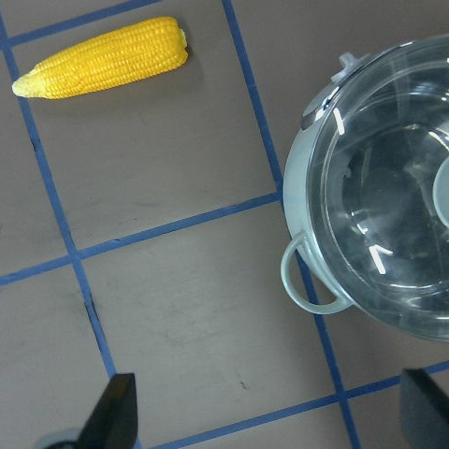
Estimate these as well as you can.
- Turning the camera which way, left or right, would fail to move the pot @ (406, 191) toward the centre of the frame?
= left
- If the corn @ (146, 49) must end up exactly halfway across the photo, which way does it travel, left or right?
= right
